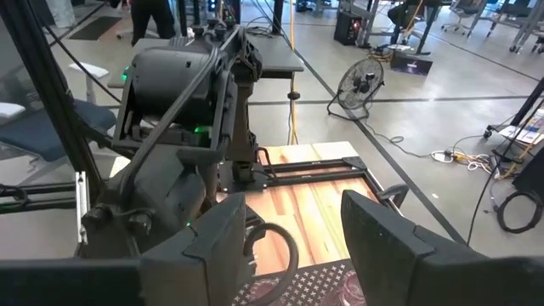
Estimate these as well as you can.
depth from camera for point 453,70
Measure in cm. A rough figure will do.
Approximately 430 centimetres

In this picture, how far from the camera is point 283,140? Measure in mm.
Approximately 2466 millimetres

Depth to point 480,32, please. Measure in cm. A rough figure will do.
Approximately 599 centimetres

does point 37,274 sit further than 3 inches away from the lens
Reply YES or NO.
NO

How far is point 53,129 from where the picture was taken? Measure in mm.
Approximately 1578 millimetres

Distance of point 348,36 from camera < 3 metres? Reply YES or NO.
NO

